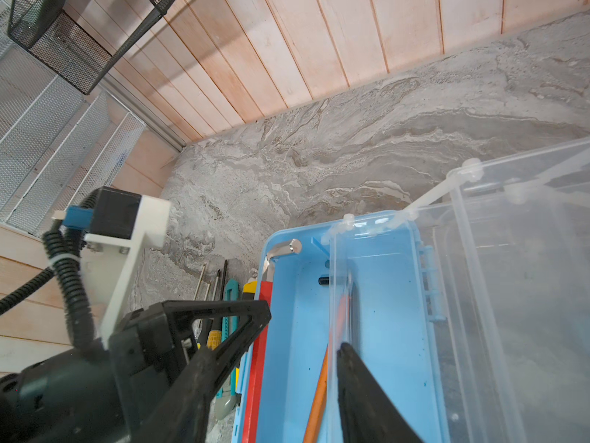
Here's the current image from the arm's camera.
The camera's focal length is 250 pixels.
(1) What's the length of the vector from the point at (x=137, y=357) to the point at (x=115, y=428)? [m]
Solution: Just about 0.044 m.
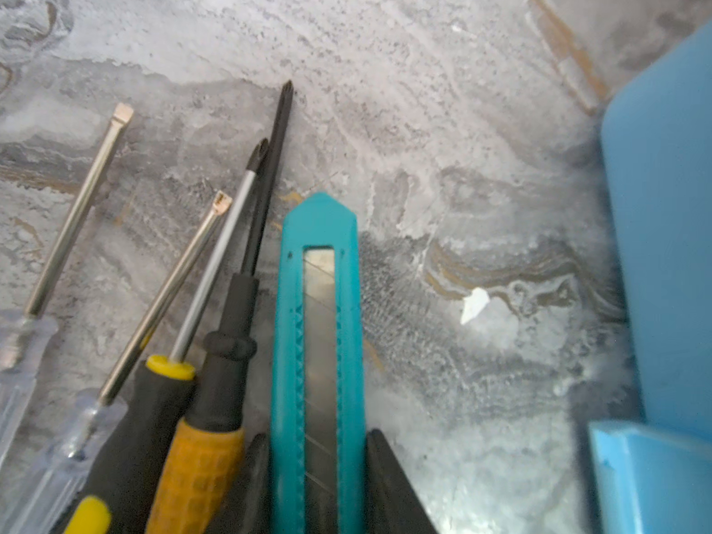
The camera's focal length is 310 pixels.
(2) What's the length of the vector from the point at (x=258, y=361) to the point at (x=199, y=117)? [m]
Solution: Just about 0.083 m.
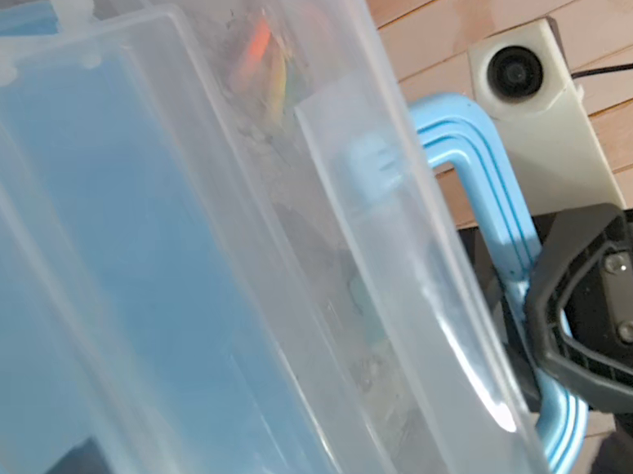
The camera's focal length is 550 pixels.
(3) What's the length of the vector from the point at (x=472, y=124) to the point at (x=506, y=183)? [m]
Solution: Just about 0.022 m.
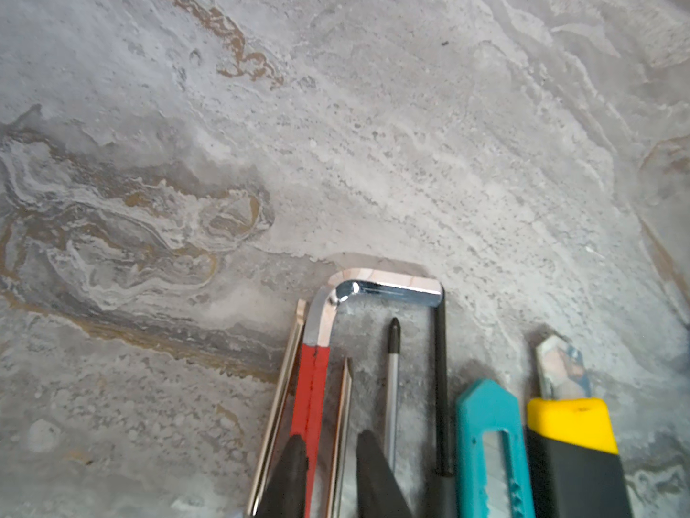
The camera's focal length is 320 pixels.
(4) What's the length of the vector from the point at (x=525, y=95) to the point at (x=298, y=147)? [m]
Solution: Just about 0.111 m.
